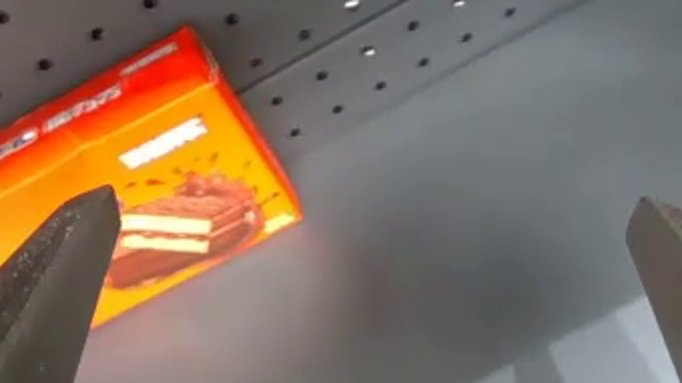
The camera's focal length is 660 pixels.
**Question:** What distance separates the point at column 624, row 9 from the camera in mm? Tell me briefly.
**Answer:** The distance from the camera to the point at column 624, row 9 is 348 millimeters.

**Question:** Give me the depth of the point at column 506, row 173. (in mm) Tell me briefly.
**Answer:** In this image, the depth of the point at column 506, row 173 is roughly 311 millimeters.

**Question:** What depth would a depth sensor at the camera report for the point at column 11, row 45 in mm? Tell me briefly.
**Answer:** Measured from the camera, the point at column 11, row 45 is 258 millimeters away.

